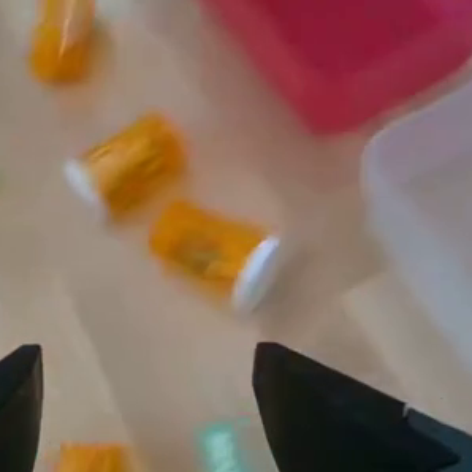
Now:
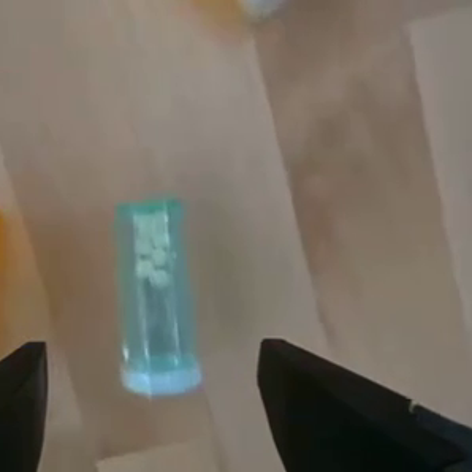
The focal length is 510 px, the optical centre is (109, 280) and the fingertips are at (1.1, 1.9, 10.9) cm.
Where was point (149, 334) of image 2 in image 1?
out of view
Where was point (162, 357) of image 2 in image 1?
out of view
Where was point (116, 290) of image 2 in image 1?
out of view
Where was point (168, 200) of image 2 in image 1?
[227, 423]
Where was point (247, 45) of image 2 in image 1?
[251, 327]
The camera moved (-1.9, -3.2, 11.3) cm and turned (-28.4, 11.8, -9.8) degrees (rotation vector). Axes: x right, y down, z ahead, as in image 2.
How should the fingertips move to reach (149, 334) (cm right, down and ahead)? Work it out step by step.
Same point in image 1: out of view, so can't triangulate
Depth ≈ 18.8 cm
Right of the camera = (x - centre x) * depth / focal length = (149 - 109) * 18.8 / 510 = 1.5 cm
Down from the camera = (y - centre y) * depth / focal length = (334 - 280) * 18.8 / 510 = 2.0 cm
Offset = (right, down, depth) - fingertips = (1.5, 2.0, 18.8) - (1.1, 1.9, 10.9) = (0.4, 0.1, 7.9) cm
Between the fingers? no
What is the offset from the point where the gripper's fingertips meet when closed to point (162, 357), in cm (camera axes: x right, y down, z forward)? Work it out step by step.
Same point in image 1: out of view, so can't triangulate
Depth ≈ 18.5 cm
Right of the camera = (x - centre x) * depth / focal length = (162 - 109) * 18.5 / 510 = 1.9 cm
Down from the camera = (y - centre y) * depth / focal length = (357 - 280) * 18.5 / 510 = 2.8 cm
Offset = (right, down, depth) - fingertips = (1.9, 2.8, 18.5) - (1.1, 1.9, 10.9) = (0.8, 0.9, 7.6) cm
Between the fingers? no
